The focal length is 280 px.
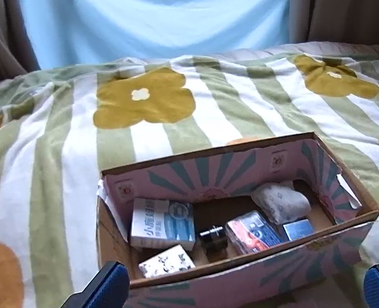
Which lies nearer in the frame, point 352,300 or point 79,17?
point 352,300

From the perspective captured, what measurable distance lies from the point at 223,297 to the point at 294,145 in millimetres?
239

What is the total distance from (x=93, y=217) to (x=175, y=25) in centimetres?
88.1

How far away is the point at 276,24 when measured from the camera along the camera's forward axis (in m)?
1.088

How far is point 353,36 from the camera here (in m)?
0.980

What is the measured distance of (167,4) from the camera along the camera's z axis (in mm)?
981

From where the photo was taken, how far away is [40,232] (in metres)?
0.376

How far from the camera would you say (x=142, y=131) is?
1.855ft

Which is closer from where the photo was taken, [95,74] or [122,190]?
[122,190]

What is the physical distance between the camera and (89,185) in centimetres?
44.5

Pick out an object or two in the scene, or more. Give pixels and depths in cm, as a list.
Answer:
- open pink cardboard box (247, 294): 28.4 cm
- striped flower blanket (21, 180): 43.1 cm

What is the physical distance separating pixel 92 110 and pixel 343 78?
0.701 m

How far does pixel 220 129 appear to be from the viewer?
1.828ft

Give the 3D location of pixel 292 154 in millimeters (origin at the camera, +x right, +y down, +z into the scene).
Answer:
(153, 0, 401)

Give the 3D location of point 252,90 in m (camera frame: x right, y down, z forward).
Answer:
(0.160, -0.168, 0.712)

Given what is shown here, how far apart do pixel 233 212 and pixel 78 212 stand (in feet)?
0.796

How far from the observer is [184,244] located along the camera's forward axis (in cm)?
35.4

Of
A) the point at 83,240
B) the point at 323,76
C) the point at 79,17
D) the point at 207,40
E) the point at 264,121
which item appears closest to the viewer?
the point at 83,240
